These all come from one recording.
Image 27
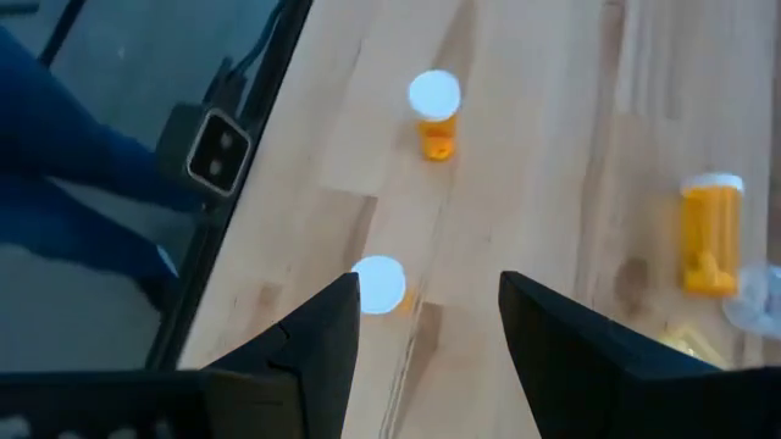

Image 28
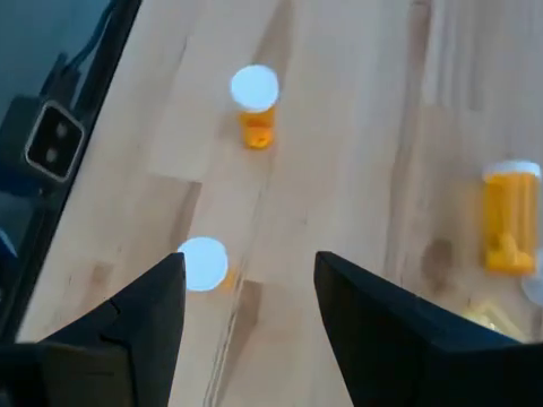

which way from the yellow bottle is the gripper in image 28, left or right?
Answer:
left
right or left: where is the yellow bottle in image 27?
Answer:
right
